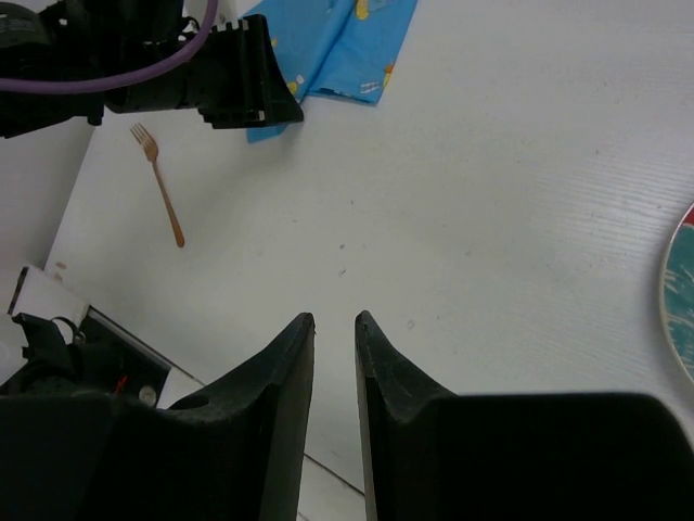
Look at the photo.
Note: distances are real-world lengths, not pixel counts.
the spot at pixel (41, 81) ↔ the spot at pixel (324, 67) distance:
290 mm.
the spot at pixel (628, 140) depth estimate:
334 mm.
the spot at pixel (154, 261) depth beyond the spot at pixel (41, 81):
307 mm.
